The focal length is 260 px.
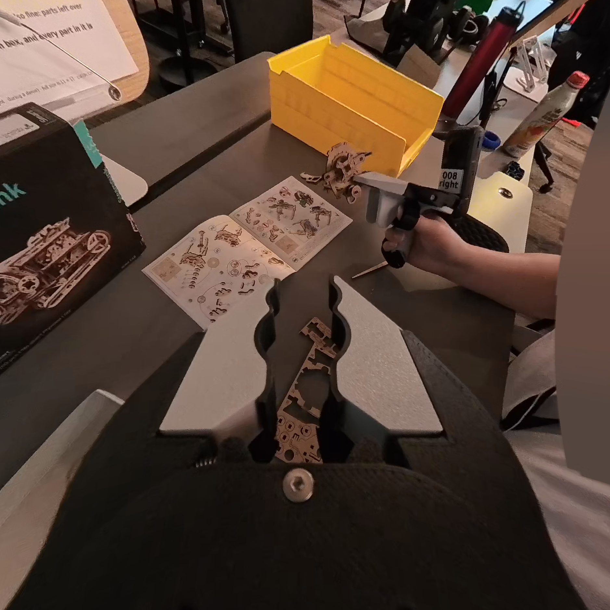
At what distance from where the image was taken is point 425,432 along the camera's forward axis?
63 millimetres

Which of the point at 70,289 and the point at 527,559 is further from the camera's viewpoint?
the point at 70,289

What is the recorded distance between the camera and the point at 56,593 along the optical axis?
0.039 metres

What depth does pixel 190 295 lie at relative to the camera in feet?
1.096

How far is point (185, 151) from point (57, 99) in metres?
0.221

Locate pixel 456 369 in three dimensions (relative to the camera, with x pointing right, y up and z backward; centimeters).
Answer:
(21.0, -8.9, -36.4)

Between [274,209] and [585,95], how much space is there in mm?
2160

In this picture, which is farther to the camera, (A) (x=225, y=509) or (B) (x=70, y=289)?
(B) (x=70, y=289)

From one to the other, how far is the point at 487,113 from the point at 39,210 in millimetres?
1010

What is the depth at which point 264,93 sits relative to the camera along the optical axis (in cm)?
58.4

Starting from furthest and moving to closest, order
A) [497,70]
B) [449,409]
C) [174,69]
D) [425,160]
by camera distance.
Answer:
[174,69]
[497,70]
[425,160]
[449,409]

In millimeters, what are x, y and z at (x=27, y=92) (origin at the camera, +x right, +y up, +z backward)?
(-245, 188, -231)

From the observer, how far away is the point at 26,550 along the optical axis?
21.3cm

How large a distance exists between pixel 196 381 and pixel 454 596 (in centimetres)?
6.9

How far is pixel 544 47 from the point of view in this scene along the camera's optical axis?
1159mm

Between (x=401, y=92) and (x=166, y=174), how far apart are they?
497 mm

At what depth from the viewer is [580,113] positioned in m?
1.529

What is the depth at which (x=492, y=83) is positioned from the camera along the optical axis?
673mm

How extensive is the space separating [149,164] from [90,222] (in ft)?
0.741

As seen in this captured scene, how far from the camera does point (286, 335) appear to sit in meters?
0.339

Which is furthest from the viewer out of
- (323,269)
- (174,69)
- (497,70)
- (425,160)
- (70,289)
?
(174,69)

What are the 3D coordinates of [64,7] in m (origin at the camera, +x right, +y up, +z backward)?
(-0.217, 0.268, -0.235)

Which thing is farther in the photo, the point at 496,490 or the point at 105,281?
the point at 105,281
